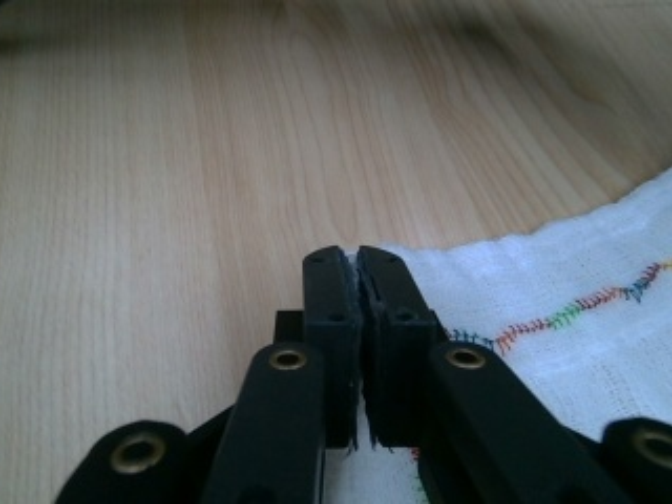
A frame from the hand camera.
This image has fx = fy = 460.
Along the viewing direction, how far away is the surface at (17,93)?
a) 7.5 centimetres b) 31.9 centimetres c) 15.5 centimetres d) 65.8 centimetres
c
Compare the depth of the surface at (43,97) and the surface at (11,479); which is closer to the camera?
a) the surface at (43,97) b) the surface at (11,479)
b
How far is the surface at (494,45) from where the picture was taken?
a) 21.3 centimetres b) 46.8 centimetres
a
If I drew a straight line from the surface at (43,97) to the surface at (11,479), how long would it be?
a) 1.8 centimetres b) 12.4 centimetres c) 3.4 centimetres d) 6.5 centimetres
b
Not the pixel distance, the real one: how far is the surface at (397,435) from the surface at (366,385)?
1.0 centimetres
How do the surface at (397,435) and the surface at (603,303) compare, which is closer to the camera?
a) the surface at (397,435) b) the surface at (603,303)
a
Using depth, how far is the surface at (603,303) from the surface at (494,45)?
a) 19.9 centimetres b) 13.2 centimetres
b
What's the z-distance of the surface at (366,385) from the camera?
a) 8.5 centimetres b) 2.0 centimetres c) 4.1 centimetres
a
